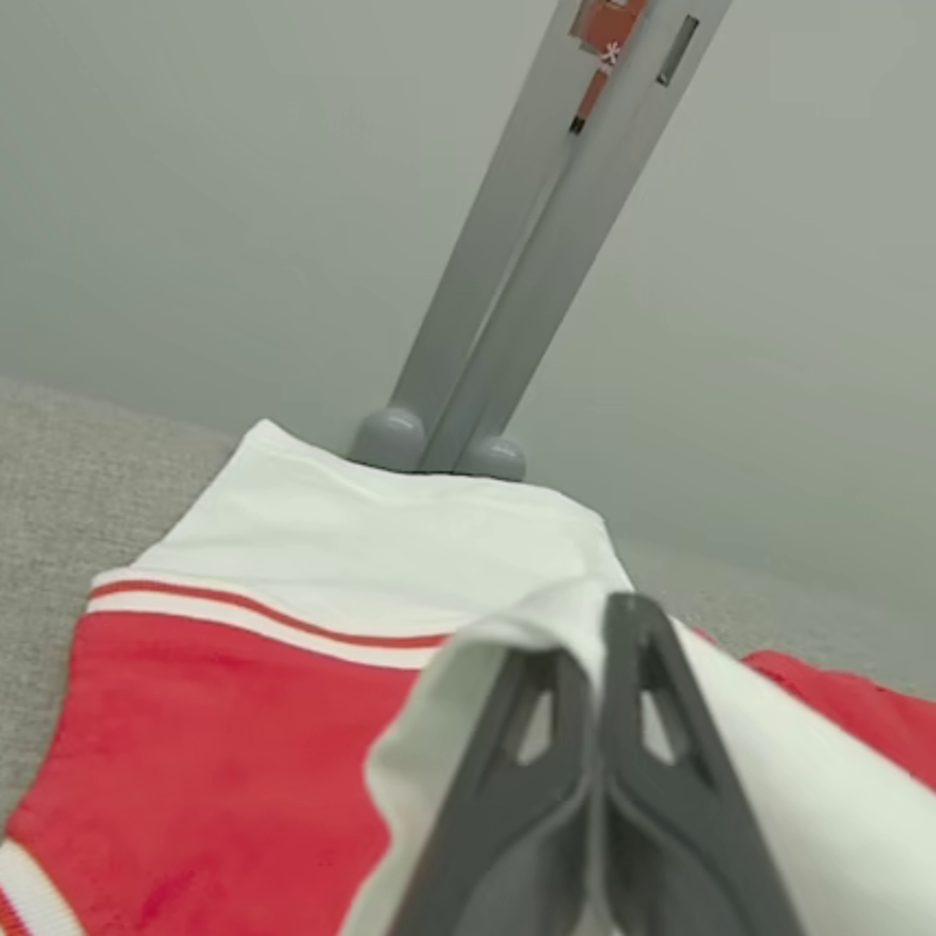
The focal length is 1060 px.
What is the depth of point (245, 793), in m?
0.204
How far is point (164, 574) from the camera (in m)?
0.239
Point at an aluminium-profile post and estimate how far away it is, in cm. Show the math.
Position in the image: (561, 151)
Edge pixels: (516, 107), (644, 167)
Apparent span = √((644 - 516)² + (167 - 107)²) = 141 px
Actual span ≈ 7.5 cm
Distance from the camera = focal length × actual span / apparent span = 1060 × 7.5 / 141 = 56.4 cm
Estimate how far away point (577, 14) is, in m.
0.514
